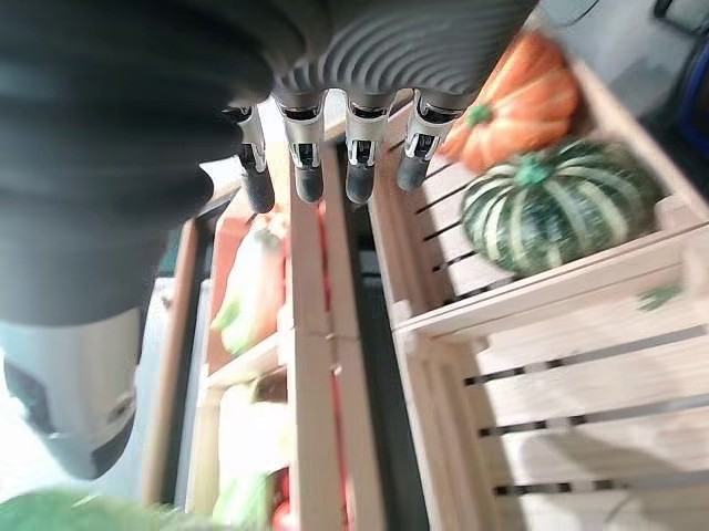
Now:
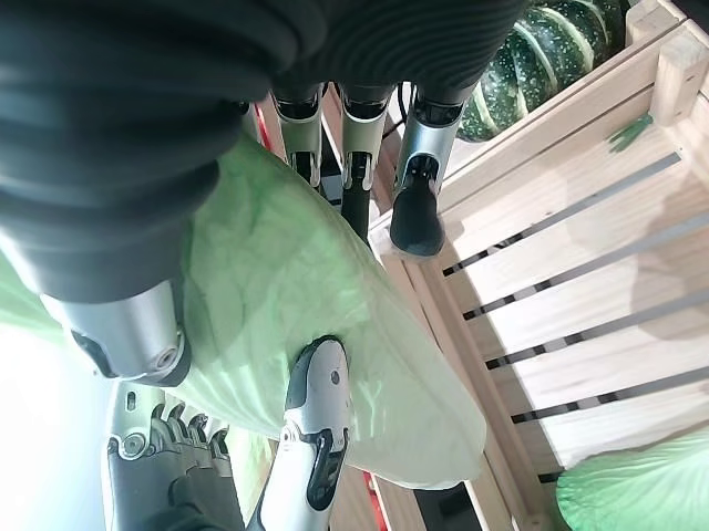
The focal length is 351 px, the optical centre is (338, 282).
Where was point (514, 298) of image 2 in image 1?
[531, 427]
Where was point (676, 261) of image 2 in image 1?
[694, 431]
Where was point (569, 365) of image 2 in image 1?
[577, 513]
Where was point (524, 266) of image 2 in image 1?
[544, 397]
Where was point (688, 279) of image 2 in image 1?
[703, 452]
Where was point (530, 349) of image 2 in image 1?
[539, 484]
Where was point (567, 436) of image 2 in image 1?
out of view
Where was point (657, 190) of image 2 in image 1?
[682, 357]
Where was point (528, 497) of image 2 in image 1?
out of view
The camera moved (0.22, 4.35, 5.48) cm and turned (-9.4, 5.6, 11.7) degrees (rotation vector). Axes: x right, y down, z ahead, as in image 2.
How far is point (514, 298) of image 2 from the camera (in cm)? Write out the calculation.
In image 1: (531, 427)
Lens distortion: small
With the camera's turn undone = (531, 427) rotated by (9.4, -5.6, -11.7) degrees = (499, 324)
Disparity in y = 324 - 298 = 26 px
Pixels from centre = 324 - 282 = 42 px
Depth = (focal length * move down - pixels from centre * move ahead) / disparity = (351 * 4.35 - 42 * 5.48) / 26 = (1526.85 - 230.16) / 26 = 1296.69 / 26 = 49.9 cm
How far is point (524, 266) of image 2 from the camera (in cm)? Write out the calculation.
In image 1: (544, 397)
Lens distortion: small
With the camera's turn undone = (544, 397) rotated by (9.4, -5.6, -11.7) degrees = (507, 295)
Disparity in y = 295 - 266 = 29 px
Pixels from centre = 295 - 282 = 13 px
Depth = (focal length * move down - pixels from centre * move ahead) / disparity = (351 * 4.35 - 13 * 5.48) / 29 = (1526.85 - 71.24) / 29 = 1455.61 / 29 = 50.2 cm
